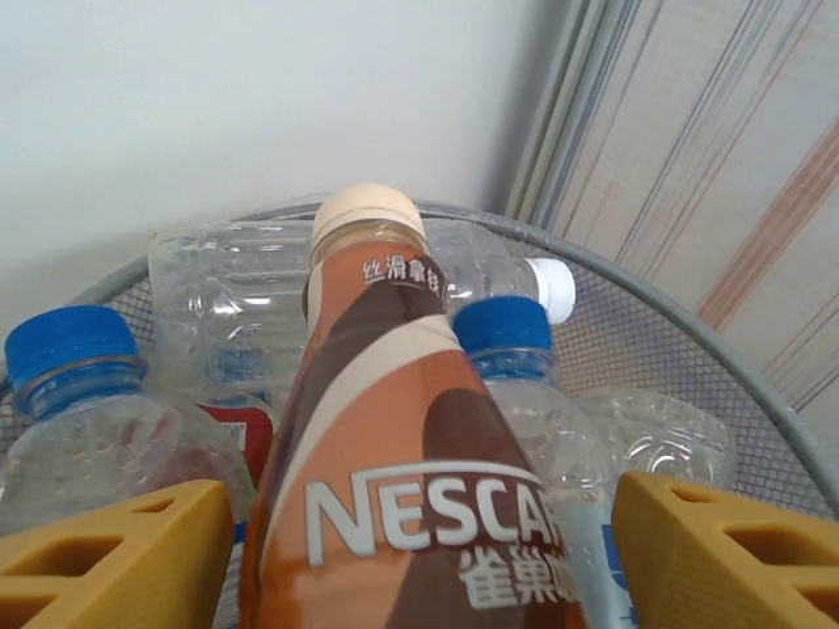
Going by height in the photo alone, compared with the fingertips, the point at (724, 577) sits lower.
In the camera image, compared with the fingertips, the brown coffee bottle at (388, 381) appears higher.
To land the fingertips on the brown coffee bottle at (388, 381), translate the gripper 5 millimeters to the left, 24 millimeters up and 2 millimeters forward.
